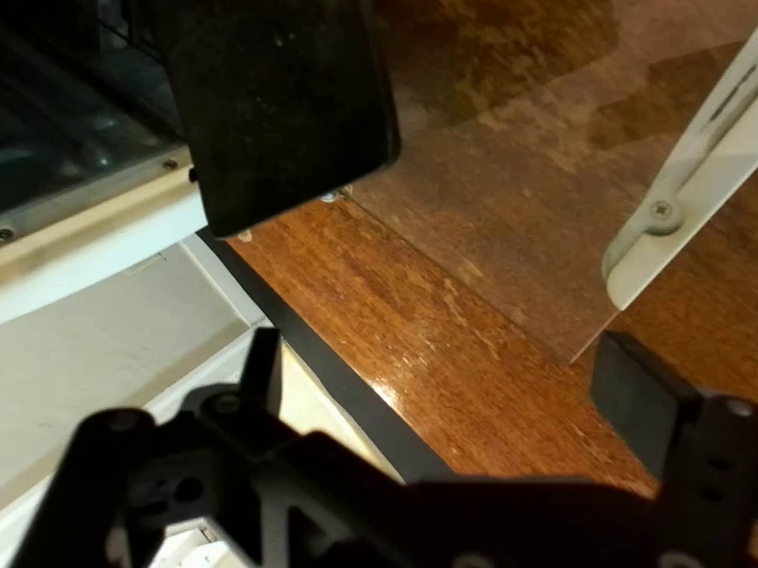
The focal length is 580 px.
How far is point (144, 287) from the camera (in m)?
1.86
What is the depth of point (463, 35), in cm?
23.4
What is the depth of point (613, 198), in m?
0.23
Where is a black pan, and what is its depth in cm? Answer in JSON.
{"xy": [281, 119], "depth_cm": 18.0}
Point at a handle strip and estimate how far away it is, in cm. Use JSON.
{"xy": [709, 166], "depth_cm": 17.0}
